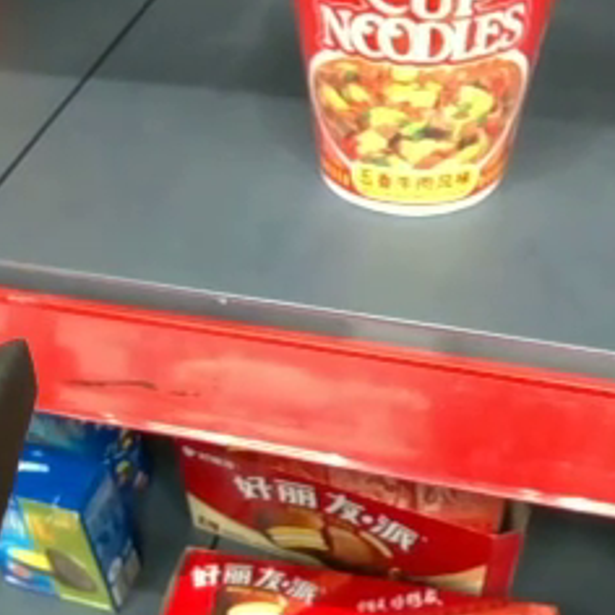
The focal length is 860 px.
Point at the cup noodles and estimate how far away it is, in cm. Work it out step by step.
Location: (420, 61)
Edges: (306, 72), (532, 72)
Size in the image = 532 − 306 = 226 px
Actual size ≈ 7.2 cm
Distance from the camera = focal length × actual size ÷ size in the image = 860 × 7.2 ÷ 226 = 27.4 cm
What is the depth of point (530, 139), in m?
0.333
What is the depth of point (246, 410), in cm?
28.3
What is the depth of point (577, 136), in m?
0.332
